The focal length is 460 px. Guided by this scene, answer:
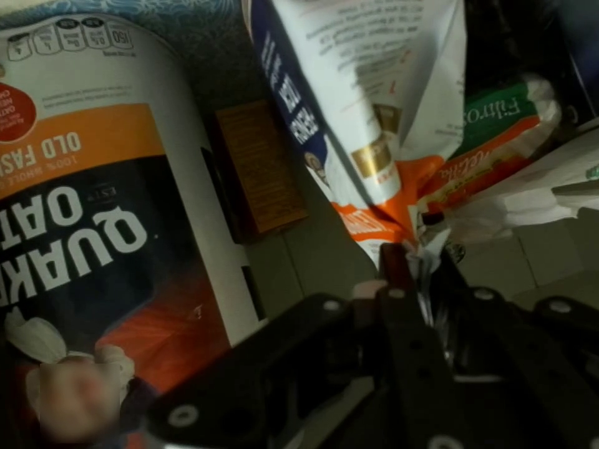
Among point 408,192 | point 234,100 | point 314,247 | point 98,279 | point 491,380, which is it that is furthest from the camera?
point 314,247

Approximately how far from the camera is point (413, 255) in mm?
156

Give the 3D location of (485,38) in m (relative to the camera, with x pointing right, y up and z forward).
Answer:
(0.130, 0.130, 0.315)

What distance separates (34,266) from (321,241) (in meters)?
0.31

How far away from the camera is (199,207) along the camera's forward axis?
0.24 metres

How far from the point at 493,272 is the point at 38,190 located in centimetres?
42.1

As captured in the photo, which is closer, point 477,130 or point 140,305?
point 140,305

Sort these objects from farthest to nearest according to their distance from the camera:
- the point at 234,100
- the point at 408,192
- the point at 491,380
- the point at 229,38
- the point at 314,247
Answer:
1. the point at 314,247
2. the point at 234,100
3. the point at 229,38
4. the point at 408,192
5. the point at 491,380

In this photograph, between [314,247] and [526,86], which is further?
[314,247]

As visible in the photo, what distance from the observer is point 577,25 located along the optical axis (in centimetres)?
25.5

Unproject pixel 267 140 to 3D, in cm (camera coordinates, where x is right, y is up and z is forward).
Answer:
(-2.8, 7.6, 41.5)

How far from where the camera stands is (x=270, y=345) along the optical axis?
10.4cm

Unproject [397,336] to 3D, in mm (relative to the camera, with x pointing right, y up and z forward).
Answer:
(21, -25, 99)

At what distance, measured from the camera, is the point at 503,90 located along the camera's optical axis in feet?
0.79

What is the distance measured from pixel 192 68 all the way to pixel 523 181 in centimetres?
22.7

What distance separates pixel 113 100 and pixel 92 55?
2.5cm

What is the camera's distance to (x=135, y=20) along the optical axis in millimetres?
252

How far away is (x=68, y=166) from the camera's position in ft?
0.72

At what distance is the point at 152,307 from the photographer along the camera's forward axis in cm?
21.4

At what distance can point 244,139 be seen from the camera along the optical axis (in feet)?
1.34

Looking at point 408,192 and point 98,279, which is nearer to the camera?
point 408,192

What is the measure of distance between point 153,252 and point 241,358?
133 millimetres

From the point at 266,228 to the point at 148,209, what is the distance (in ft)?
0.59
